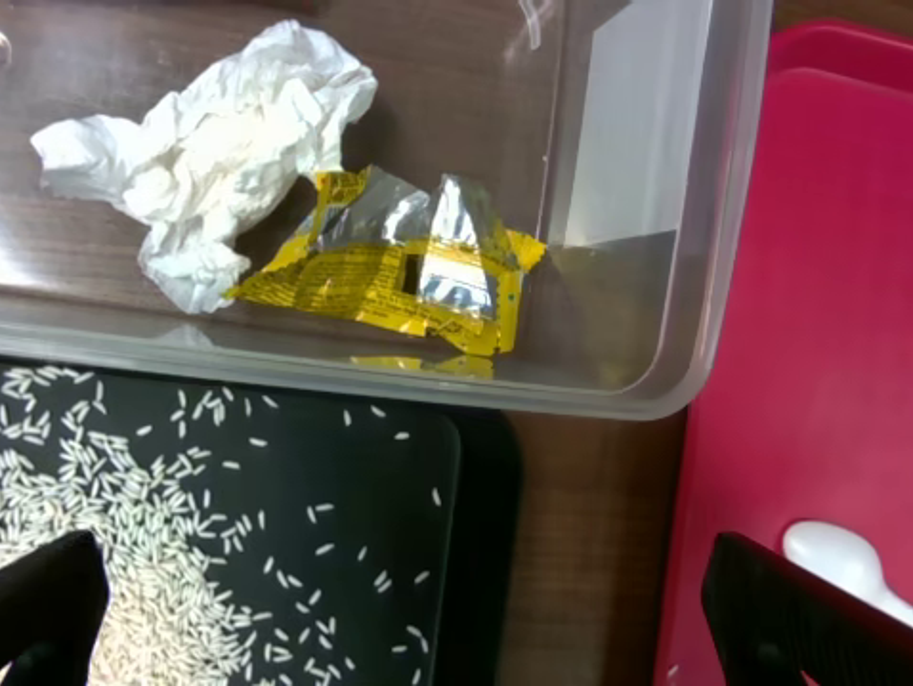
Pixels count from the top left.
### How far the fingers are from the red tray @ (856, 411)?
27.5 centimetres.

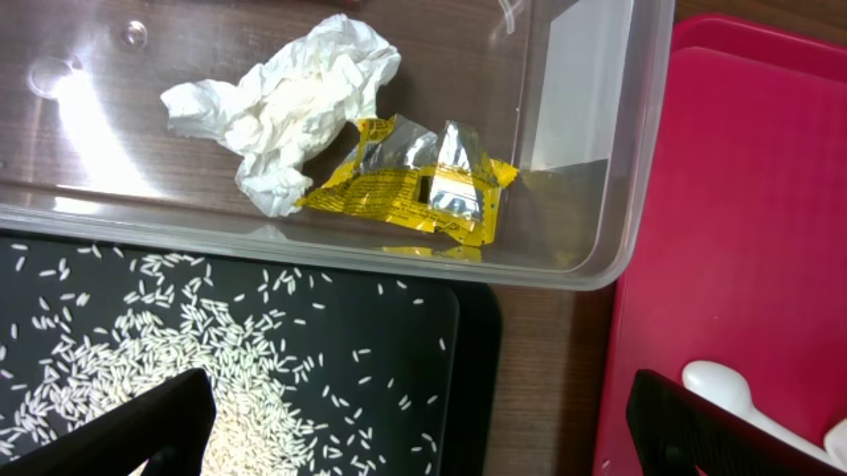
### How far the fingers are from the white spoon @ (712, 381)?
25.9 centimetres.

